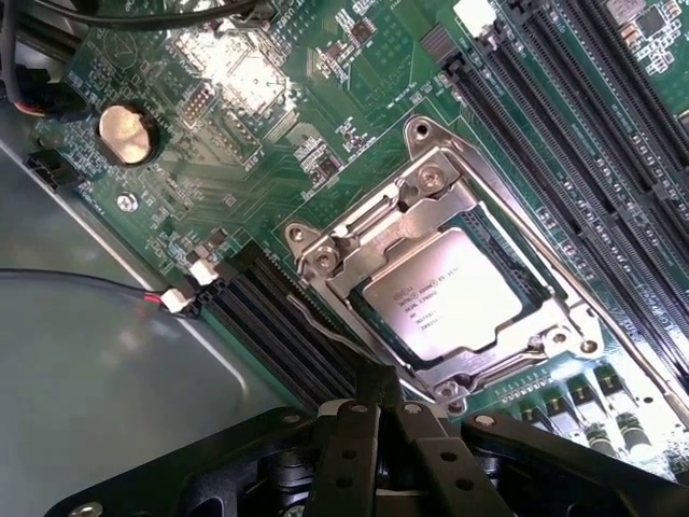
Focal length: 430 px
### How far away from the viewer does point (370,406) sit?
The camera is separated from point (370,406) by 11.3 cm.

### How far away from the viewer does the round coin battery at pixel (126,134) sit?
The camera is separated from the round coin battery at pixel (126,134) by 15.0 cm.

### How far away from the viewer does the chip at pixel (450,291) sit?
The camera is separated from the chip at pixel (450,291) by 14.4 cm.

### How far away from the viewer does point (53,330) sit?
The camera is separated from point (53,330) by 14.0 cm.

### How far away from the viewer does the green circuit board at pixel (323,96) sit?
The camera is separated from the green circuit board at pixel (323,96) by 13.4 cm.

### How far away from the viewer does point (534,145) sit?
The camera is separated from point (534,145) by 12.4 cm.

